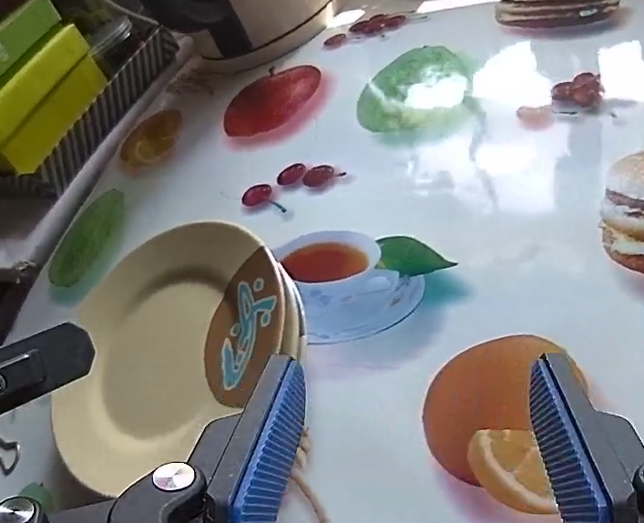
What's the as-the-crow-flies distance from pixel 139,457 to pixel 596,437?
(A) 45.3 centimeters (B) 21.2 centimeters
(B)
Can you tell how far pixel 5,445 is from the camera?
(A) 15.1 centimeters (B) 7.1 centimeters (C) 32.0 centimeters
(C)
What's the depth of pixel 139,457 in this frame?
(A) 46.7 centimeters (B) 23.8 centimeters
(B)
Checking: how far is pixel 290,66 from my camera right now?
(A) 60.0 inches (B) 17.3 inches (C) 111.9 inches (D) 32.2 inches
(B)
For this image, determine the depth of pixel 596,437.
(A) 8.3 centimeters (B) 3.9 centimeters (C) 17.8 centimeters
(A)
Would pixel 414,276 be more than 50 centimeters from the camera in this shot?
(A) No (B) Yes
(A)
